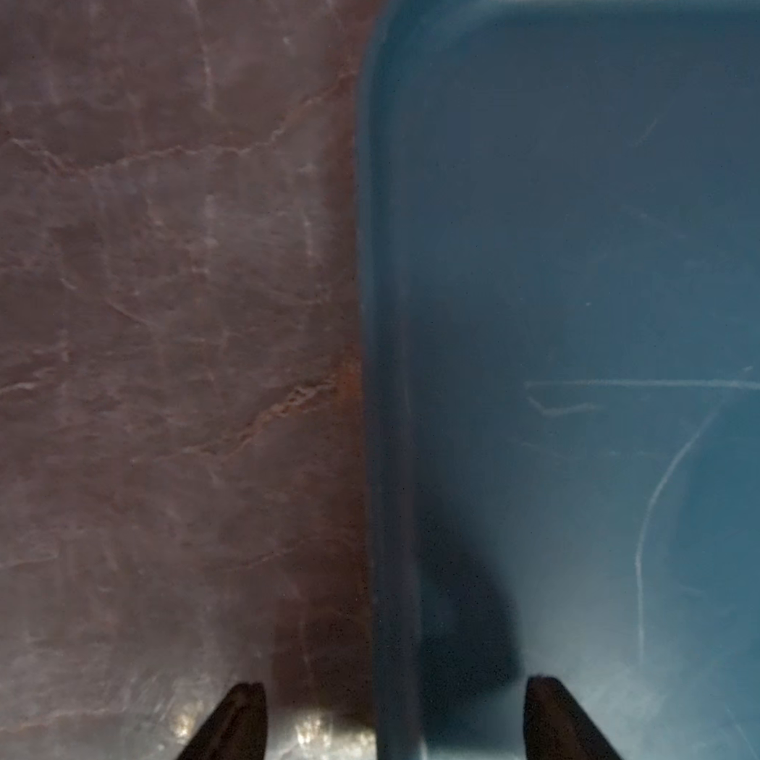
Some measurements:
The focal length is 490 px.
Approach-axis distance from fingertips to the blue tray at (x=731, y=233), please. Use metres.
That'd be 0.044 m.
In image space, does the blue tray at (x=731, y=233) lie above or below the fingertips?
In the photo, the blue tray at (x=731, y=233) is above the fingertips.
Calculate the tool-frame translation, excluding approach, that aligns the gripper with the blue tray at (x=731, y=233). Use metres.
It's 0.069 m right and 0.076 m up.
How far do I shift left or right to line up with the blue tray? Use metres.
Roughly 0.069 m right for the blue tray.
